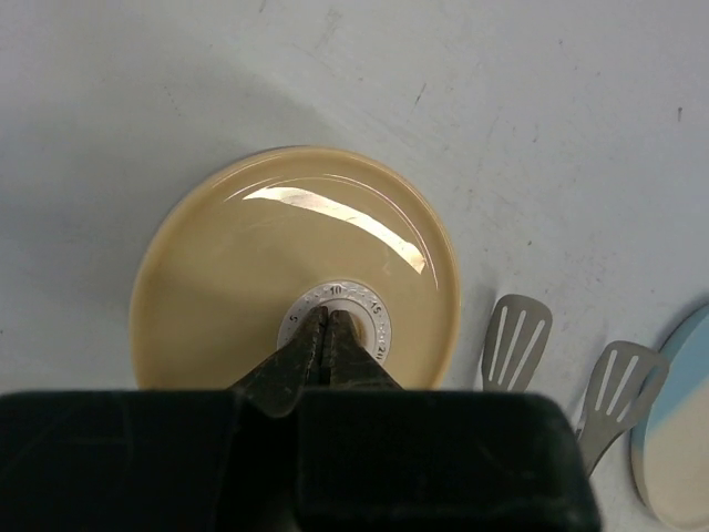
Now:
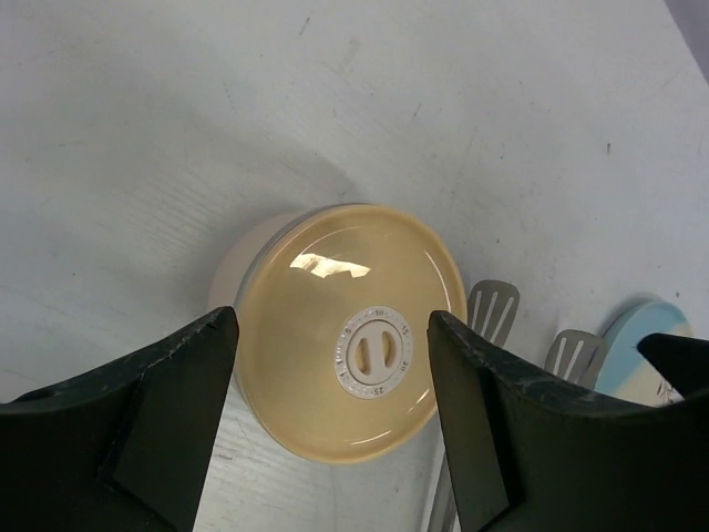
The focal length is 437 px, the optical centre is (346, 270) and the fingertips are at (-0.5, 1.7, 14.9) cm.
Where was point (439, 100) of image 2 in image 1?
[452, 72]
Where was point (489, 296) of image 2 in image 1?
[516, 314]
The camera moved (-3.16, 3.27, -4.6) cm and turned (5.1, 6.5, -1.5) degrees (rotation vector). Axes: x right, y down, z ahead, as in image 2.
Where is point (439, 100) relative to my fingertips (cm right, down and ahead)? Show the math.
Same point in image 1: (452, 72)
Lens distortion: small
Without the rotation = (452, 72) rotated by (-5.1, -6.5, 1.5) degrees = (402, 123)
Disparity in x = 402 - 439 = -37 px
Pixels from centre = 402 - 346 = 56 px
Depth = (focal length · move right - pixels from centre · move ahead) / disparity = (437 · (-3.16) - 56 · (-4.6)) / (-37) = (-1380.92 - (-257.6)) / (-37) = -1123.32 / (-37) = 30.4 cm
Right of the camera = (x - centre x) · depth / focal length = (439 - 346) · 30.4 / 437 = 6.5 cm
Down from the camera = (y - centre y) · depth / focal length = (100 - 270) · 30.4 / 437 = -11.8 cm
From the fingertips = (right, down, depth) - fingertips = (6.5, -11.8, 30.4) - (-0.5, 1.7, 14.9) = (7.0, -13.5, 15.5) cm
If I closed now, would that point be between the fingertips? no
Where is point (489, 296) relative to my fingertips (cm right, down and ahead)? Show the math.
Same point in image 1: (516, 314)
Lens distortion: small
Without the rotation = (516, 314) rotated by (-5.1, -6.5, 1.5) degrees = (461, 355)
Disparity in y = 355 - 296 = 59 px
Pixels from centre = 355 - 270 = 85 px
Depth = (focal length · move down - pixels from centre · move ahead) / disparity = (437 · 3.27 - 85 · (-4.6)) / 59 = (1428.99 - (-391)) / 59 = 1819.99 / 59 = 30.8 cm
Right of the camera = (x - centre x) · depth / focal length = (489 - 346) · 30.8 / 437 = 10.1 cm
Down from the camera = (y - centre y) · depth / focal length = (296 - 270) · 30.8 / 437 = 1.8 cm
From the fingertips = (right, down, depth) - fingertips = (10.1, 1.8, 30.8) - (-0.5, 1.7, 14.9) = (10.6, 0.1, 15.9) cm
If I closed now, would that point be between the fingertips? no
